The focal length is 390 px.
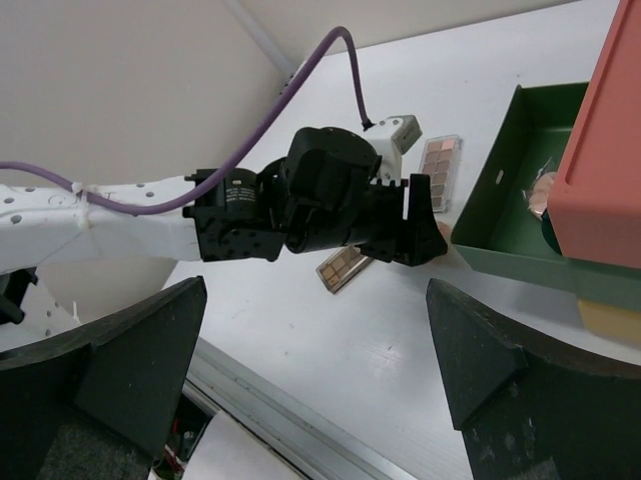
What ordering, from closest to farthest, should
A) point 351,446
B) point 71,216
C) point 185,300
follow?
1. point 185,300
2. point 71,216
3. point 351,446

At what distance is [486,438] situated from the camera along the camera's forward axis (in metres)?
0.092

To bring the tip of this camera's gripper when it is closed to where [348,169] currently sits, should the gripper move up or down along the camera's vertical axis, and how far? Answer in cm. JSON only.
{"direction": "up", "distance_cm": 7.3}

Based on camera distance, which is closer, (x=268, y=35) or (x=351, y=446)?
(x=351, y=446)

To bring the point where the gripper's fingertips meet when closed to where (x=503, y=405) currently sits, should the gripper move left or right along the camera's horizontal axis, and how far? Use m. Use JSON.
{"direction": "right", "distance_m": 0.043}

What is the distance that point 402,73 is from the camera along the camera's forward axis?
74.2 cm

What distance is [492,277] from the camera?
0.447 m

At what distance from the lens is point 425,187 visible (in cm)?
41.1

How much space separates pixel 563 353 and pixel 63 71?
883 mm

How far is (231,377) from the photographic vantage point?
0.597 meters

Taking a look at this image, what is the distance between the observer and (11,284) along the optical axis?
0.370 meters

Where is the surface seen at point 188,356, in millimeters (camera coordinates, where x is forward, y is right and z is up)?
(134, -48, -41)

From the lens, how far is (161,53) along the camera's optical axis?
0.824m

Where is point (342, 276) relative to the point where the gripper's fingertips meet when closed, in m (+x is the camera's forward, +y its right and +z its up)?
(0.415, 0.024, -0.037)

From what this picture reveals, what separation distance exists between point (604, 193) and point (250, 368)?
509 millimetres

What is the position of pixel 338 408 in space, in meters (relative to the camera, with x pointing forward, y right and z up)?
(0.473, 0.010, -0.207)

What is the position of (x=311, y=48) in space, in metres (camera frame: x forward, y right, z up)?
(0.977, -0.044, 0.472)

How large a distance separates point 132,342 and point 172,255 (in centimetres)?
25.6

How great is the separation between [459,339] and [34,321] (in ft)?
1.392

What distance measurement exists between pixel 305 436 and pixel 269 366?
117 millimetres

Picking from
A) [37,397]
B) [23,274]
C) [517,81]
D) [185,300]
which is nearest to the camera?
[37,397]

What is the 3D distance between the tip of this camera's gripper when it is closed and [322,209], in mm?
200

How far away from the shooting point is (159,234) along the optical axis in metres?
0.322

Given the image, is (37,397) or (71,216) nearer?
(37,397)

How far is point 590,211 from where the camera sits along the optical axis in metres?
0.214

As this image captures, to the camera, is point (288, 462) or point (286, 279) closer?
point (288, 462)

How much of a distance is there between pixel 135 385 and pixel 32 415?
3.4cm
